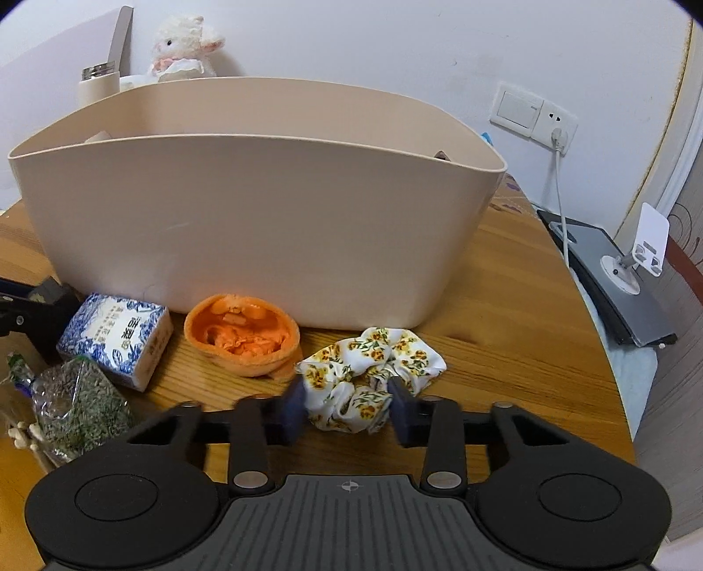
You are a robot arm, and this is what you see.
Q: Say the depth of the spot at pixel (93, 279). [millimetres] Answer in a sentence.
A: The z-distance from the camera to the spot at pixel (93, 279) is 156mm.
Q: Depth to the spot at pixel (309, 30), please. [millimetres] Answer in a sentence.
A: Measured from the camera, the spot at pixel (309, 30) is 430mm away.
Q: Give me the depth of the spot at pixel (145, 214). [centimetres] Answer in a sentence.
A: The depth of the spot at pixel (145, 214) is 12.3cm.
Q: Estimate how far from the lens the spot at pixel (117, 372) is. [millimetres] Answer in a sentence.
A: The camera is separated from the spot at pixel (117, 372) by 136mm.
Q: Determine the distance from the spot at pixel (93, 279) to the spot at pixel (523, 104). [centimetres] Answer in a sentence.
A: distance from the spot at pixel (93, 279) to the spot at pixel (523, 104) is roughly 66.8cm
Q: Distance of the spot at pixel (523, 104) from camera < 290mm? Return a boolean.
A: false
